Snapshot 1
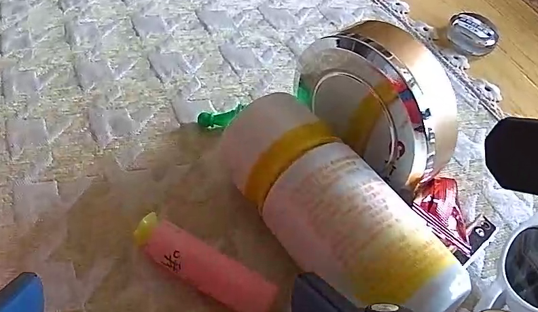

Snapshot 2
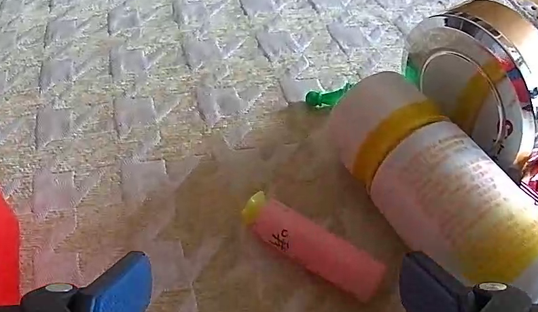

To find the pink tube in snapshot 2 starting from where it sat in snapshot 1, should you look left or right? Right
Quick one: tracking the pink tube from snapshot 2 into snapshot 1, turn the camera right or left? Left
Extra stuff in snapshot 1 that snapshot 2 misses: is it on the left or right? Right
